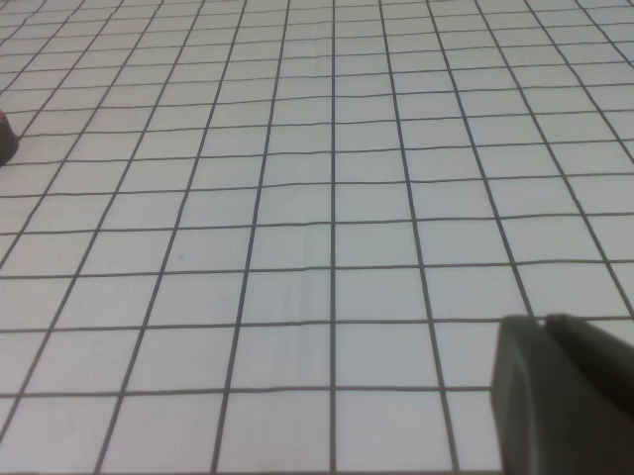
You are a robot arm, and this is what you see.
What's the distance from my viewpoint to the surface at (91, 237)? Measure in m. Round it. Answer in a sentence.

The surface at (91, 237) sits 0.36 m from the camera.

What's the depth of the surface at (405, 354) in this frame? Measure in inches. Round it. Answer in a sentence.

The range from the camera to the surface at (405, 354) is 11 in.

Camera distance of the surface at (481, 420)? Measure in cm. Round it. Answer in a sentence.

The estimated depth of the surface at (481, 420) from the camera is 25 cm.

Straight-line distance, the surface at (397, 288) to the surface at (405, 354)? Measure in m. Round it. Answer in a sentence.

Between the surface at (397, 288) and the surface at (405, 354), the distance is 0.04 m.

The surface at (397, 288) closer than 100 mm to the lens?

No.

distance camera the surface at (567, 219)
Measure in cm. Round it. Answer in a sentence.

In camera coordinates, the surface at (567, 219) has a depth of 35 cm.

